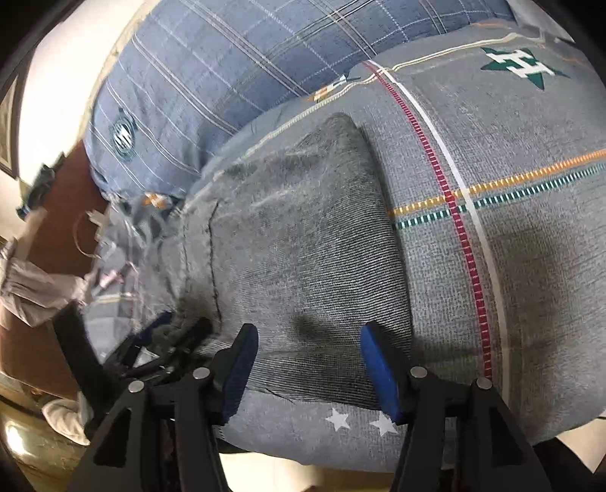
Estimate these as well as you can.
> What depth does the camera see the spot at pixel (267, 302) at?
Relative to the camera, the spot at pixel (267, 302) sits at a depth of 6.4 in.
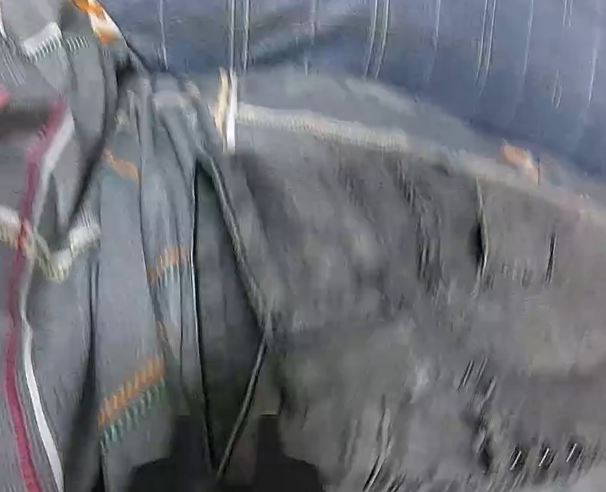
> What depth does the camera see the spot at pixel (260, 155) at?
Relative to the camera, the spot at pixel (260, 155) sits at a depth of 13.5 in.
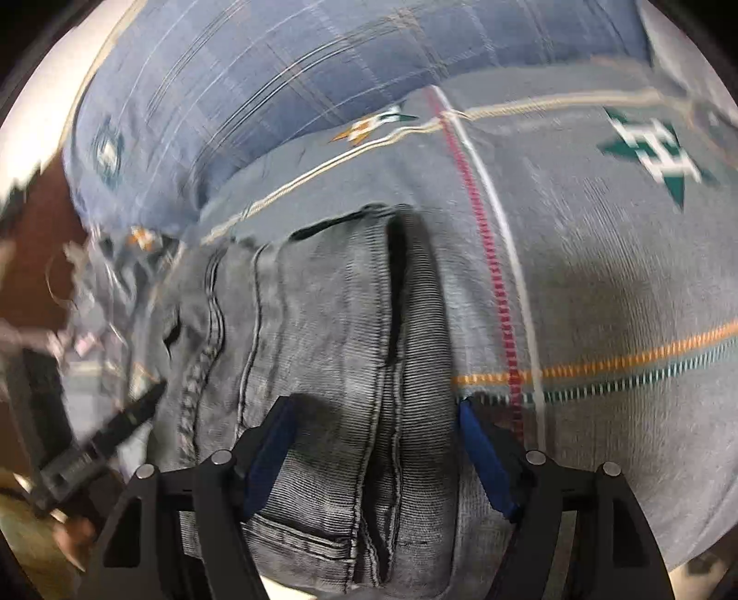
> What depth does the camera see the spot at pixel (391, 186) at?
Relative to the camera, the spot at pixel (391, 186) sits at a depth of 7.5 in.
